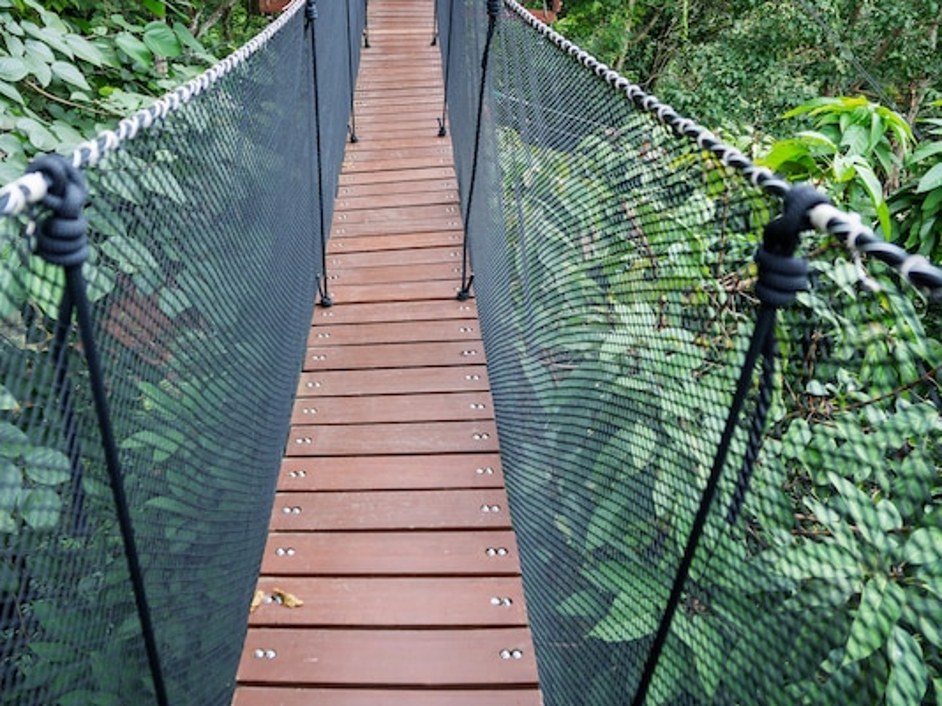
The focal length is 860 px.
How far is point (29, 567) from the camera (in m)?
1.11
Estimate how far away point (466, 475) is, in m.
2.36
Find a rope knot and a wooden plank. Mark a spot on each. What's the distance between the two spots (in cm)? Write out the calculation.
Rope knot: pixel (784, 246), depth: about 100.0 cm
Wooden plank: pixel (390, 657), depth: about 190.9 cm
Gap in the image plane: about 93.4 cm
Depth gap = 190.9 - 100.0 = 90.9 cm
Straight-line distance = sqrt(gap in the image plane^2 + depth gap^2) = sqrt(93.4^2 + 90.9^2) = 130.3 cm
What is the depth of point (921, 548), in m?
1.10
